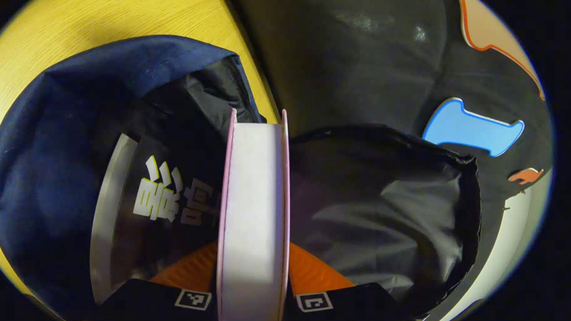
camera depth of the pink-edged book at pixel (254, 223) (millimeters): 102
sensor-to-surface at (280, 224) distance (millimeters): 103
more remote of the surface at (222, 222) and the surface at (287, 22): surface at (287, 22)
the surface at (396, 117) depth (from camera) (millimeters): 313
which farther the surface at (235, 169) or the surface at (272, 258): surface at (235, 169)
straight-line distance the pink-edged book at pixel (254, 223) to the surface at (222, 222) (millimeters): 17
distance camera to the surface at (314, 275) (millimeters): 91
